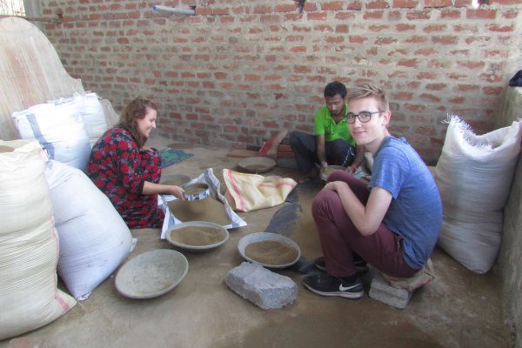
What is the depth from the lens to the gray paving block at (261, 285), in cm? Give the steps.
Edges: (227, 273), (294, 300)
Actual size across the view ≈ 37.5 cm
Size in pixels = √((294 − 227)² + (300 − 273)²) = 72 px
Focal length ≈ 360 px
Depth = focal length × actual size / size in pixels = 360 × 37.5 / 72 = 187.5 cm
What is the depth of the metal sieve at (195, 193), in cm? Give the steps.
Edges: (183, 194), (209, 190)
Actual size across the view ≈ 19.4 cm
Size in pixels = √((209 − 183)² + (194 − 190)²) = 26 px
Depth = focal length × actual size / size in pixels = 360 × 19.4 / 26 = 268.6 cm
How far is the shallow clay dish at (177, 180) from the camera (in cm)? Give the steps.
Edges: (160, 178), (191, 180)
Actual size across the view ≈ 28.2 cm
Size in pixels = √((191 − 160)² + (180 − 178)²) = 31 px
Depth = focal length × actual size / size in pixels = 360 × 28.2 / 31 = 327.5 cm
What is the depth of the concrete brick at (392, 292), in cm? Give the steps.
Edges: (370, 282), (407, 304)
Actual size across the view ≈ 22.3 cm
Size in pixels = √((407 − 370)² + (304 − 282)²) = 43 px
Depth = focal length × actual size / size in pixels = 360 × 22.3 / 43 = 186.7 cm
